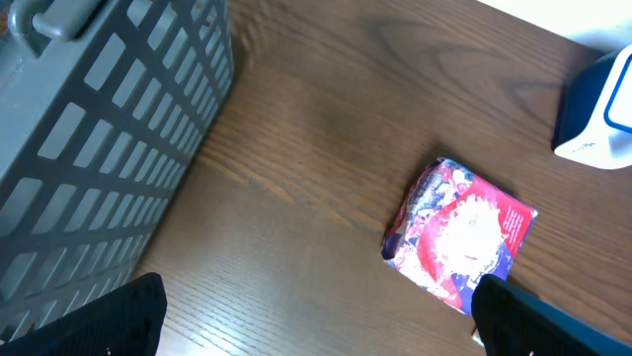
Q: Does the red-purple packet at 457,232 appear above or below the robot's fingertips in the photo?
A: above
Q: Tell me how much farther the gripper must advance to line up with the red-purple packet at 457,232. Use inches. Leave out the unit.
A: 8
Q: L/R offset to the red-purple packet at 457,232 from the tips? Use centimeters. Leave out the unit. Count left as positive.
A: -14
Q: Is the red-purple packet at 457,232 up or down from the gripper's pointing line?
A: down
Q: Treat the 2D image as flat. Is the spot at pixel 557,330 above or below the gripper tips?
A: below
